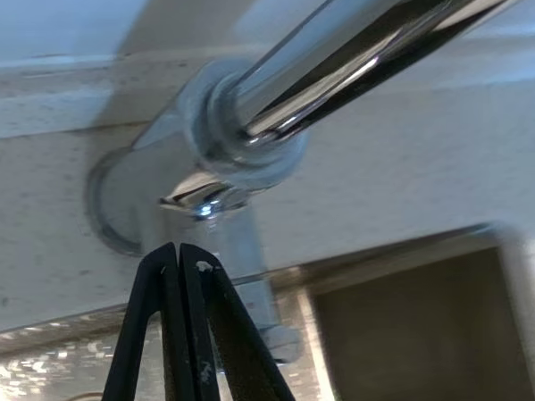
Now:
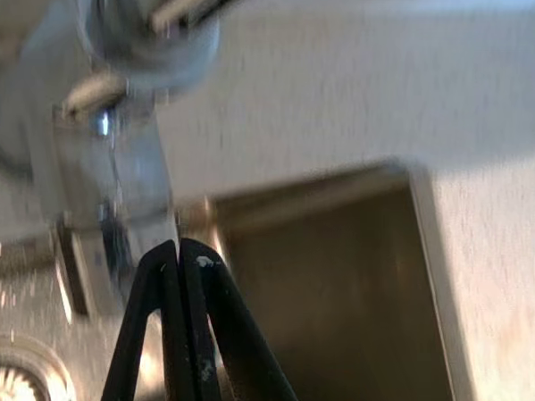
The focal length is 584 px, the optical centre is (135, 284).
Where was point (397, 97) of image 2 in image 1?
[484, 163]
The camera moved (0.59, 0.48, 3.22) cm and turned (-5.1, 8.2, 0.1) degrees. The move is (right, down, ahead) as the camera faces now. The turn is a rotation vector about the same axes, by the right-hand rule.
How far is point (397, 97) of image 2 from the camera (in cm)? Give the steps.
Match in image 1: (484, 163)
Lens distortion: small
Corrected for the turn = (484, 163) rotated by (5.1, -8.2, -0.1) degrees = (385, 118)
Parallax in y = 118 - 97 = 21 px
Pixels from centre = 118 - 284 = -166 px
Depth = (focal length × move down - pixels from centre × move ahead) / parallax = (584 × 0.48 - (-166) × 3.22) / 21 = (280.32 - (-534.52)) / 21 = 814.84 / 21 = 38.8 cm
